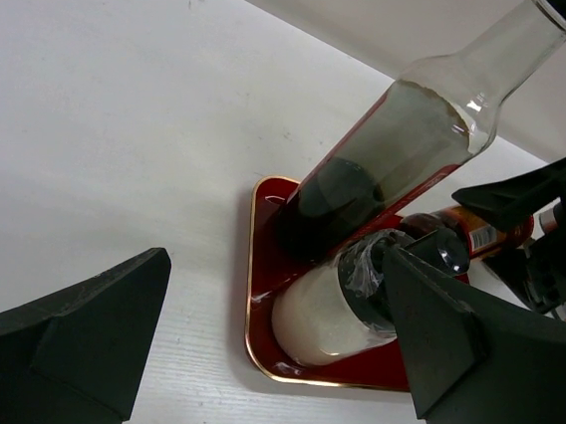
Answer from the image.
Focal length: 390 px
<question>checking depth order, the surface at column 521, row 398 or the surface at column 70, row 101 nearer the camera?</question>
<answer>surface at column 521, row 398</answer>
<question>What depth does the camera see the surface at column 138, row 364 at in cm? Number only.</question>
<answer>11.9</answer>
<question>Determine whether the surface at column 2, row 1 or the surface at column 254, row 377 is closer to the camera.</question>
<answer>surface at column 254, row 377</answer>
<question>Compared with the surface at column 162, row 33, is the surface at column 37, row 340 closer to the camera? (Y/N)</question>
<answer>Y</answer>
